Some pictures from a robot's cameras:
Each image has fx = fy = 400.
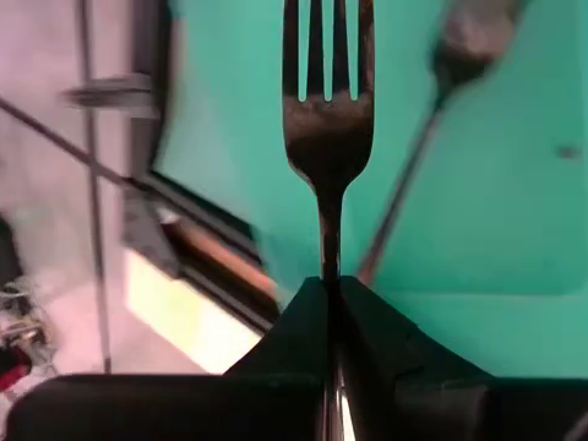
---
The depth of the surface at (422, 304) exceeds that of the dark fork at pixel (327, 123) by 0.13 m.
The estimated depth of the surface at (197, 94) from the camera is 0.23 m.
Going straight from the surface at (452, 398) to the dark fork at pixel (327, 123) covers 0.07 m.
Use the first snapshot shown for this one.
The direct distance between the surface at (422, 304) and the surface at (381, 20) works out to 0.15 m.
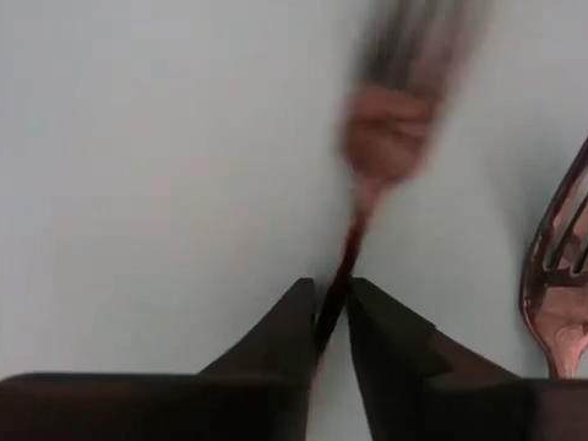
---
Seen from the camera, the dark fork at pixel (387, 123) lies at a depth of 0.10 m.
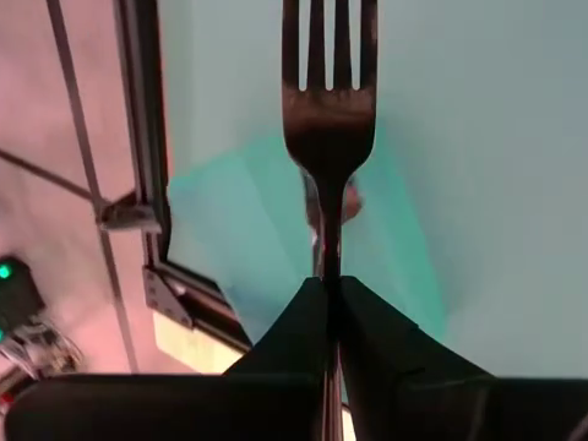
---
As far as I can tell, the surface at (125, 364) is 2.73 m from the camera.
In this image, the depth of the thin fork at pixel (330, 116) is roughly 0.10 m.
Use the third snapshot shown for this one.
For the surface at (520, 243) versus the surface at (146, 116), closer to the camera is the surface at (520, 243).
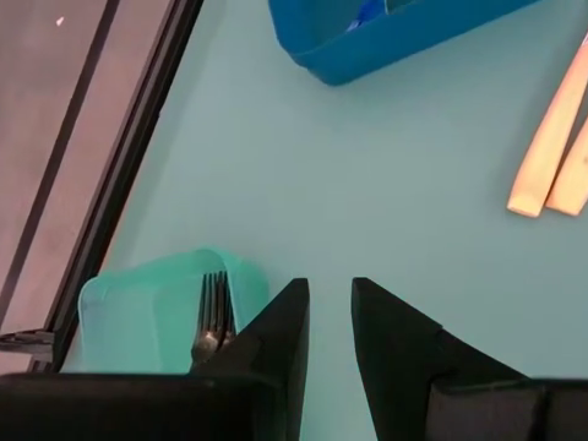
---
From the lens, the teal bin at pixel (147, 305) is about 0.33 m away.
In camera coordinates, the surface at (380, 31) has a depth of 0.25 m.
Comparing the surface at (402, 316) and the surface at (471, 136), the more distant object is the surface at (471, 136).
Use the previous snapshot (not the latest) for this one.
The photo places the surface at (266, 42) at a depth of 0.24 m.
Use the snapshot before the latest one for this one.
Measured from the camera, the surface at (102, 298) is 2.35 m away.
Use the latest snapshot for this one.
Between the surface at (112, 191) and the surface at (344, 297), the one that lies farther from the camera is the surface at (112, 191).
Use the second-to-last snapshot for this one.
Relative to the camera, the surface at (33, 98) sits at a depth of 1.67 m.
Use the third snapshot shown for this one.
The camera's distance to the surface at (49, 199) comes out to 2.04 m.
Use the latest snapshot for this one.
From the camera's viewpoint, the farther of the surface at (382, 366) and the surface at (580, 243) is the surface at (580, 243).
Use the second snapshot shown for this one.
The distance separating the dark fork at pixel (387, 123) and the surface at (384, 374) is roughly 0.06 m.
